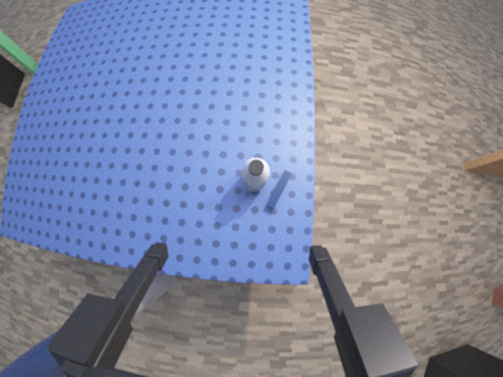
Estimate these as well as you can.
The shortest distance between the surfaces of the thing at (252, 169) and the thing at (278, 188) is 27 mm.
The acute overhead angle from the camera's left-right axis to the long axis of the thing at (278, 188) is 62°.
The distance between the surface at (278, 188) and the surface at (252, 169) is 138 mm.
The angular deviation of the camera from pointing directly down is 8°.
